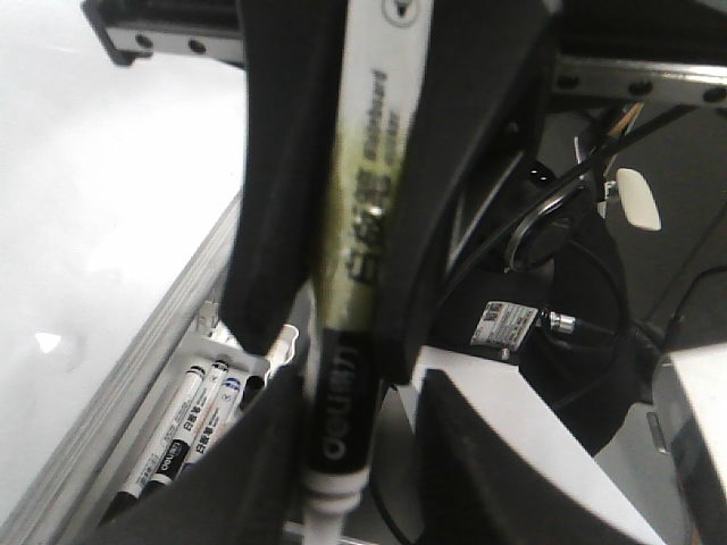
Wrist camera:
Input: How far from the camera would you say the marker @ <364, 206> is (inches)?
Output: Roughly 3.6 in.
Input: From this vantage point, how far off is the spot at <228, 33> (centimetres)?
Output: I'd say 13.1 cm.
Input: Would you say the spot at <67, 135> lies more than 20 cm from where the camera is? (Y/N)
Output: Y.
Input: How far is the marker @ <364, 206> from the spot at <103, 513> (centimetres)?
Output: That's roughly 37.7 cm.
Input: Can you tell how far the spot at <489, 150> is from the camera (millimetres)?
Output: Around 108 mm.
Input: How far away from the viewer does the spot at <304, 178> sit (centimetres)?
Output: Depth: 9.5 cm.
